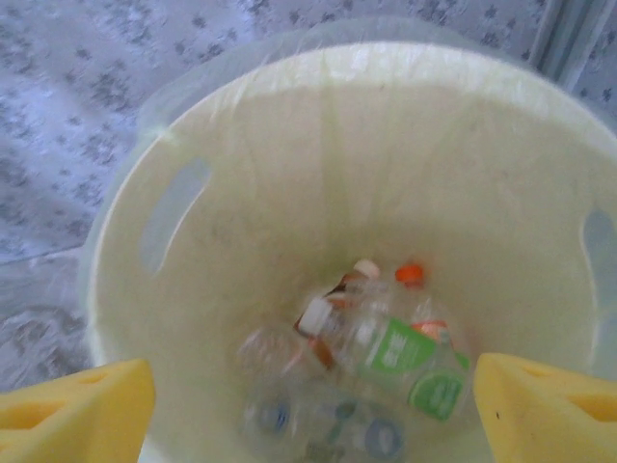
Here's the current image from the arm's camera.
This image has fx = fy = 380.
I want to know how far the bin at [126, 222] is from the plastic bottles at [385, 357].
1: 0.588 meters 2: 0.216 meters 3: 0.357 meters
2
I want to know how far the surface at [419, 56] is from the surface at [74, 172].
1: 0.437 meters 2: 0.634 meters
1
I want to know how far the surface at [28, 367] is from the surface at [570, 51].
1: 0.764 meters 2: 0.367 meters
1
